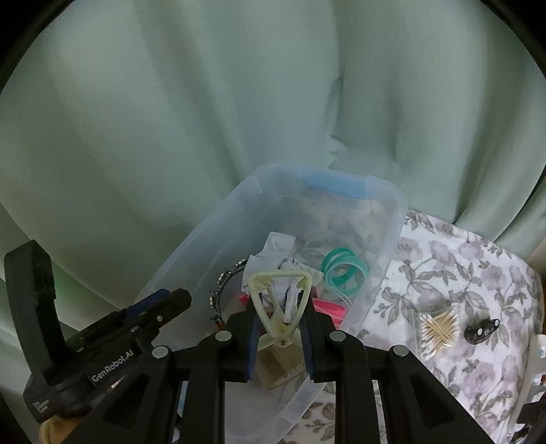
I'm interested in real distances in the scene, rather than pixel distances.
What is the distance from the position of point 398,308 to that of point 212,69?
0.48m

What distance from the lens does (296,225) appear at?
1.271 feet

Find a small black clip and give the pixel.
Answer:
[481, 330]

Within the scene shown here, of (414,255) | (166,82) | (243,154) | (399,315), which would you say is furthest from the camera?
(243,154)

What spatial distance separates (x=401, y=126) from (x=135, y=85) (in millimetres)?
365

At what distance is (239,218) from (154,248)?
14.8 cm

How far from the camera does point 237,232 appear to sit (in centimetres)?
29.1

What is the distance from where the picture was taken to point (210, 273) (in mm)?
271

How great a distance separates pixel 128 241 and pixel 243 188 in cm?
18.5

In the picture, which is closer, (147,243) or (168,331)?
(168,331)

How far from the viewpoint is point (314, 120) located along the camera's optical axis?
1.058 ft

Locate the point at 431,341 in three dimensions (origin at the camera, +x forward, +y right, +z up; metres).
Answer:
(0.209, 0.218, -0.142)

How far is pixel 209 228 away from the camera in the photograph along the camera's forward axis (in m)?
0.26

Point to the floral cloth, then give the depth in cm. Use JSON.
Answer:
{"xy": [443, 260], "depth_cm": 29.1}

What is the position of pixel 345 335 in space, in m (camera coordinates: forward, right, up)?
(0.075, 0.028, -0.039)

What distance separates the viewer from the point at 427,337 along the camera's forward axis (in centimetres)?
21.4

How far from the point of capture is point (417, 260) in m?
0.31

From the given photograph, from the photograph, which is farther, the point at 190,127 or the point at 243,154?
the point at 243,154

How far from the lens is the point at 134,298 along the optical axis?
255 mm
